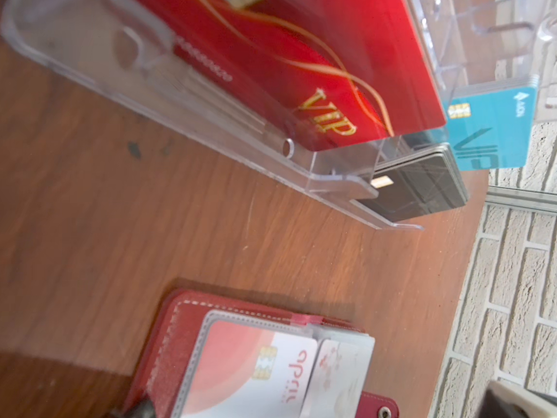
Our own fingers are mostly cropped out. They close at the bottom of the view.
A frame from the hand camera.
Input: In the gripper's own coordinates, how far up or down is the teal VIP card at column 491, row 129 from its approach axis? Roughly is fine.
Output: 58 mm up
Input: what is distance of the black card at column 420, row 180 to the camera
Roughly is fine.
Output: 145 mm
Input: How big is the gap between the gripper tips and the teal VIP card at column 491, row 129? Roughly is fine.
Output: 133 mm
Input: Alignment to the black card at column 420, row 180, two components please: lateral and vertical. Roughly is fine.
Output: 48 mm to the right / 39 mm up
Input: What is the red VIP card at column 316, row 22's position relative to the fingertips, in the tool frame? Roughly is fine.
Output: 1 mm to the right / 93 mm up / 17 mm forward
